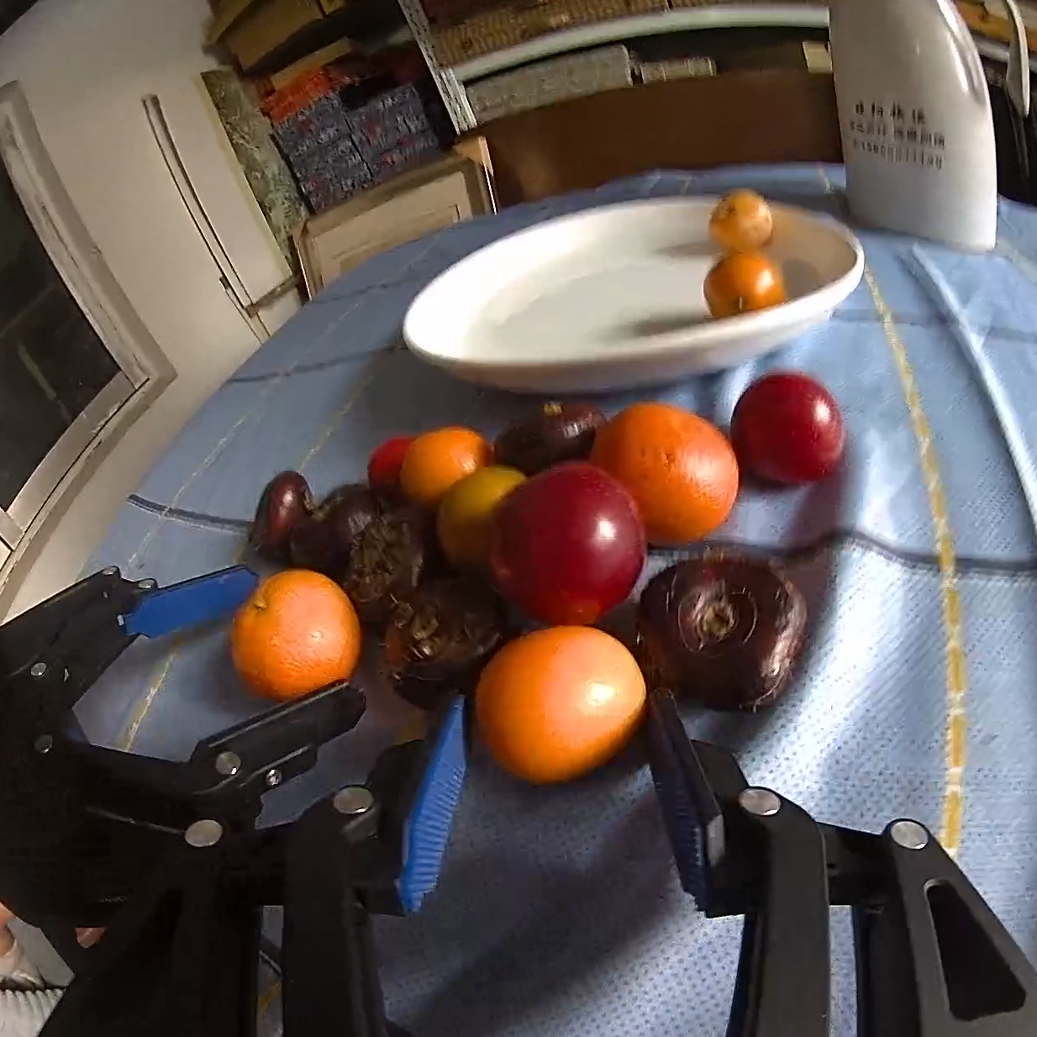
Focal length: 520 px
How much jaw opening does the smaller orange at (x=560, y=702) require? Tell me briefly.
About 1.6 in across.
